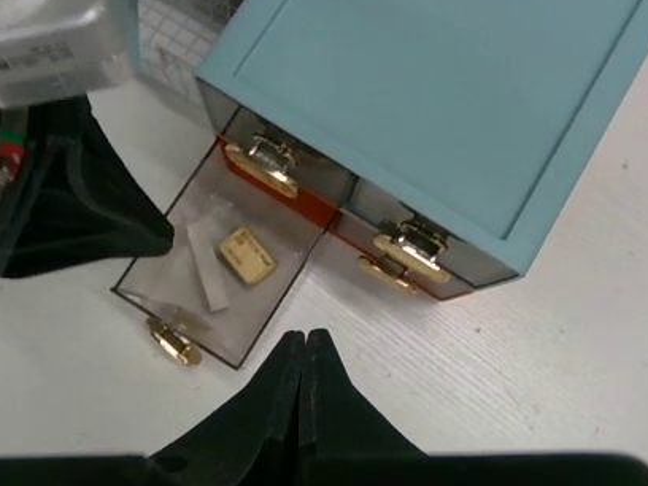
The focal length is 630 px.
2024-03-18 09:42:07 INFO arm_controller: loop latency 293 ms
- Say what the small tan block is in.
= The small tan block is in the open, clear drawer.
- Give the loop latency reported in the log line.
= The reported loop latency is 293 ms.
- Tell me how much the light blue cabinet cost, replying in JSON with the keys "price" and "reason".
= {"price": null, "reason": "The photo doesn't show what it cost."}
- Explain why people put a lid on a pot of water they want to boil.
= A lid traps heat and steam, so the water comes to the boil faster.
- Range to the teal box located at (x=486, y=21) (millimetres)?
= 279
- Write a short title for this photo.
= Small Cabinet with an Open Drawer
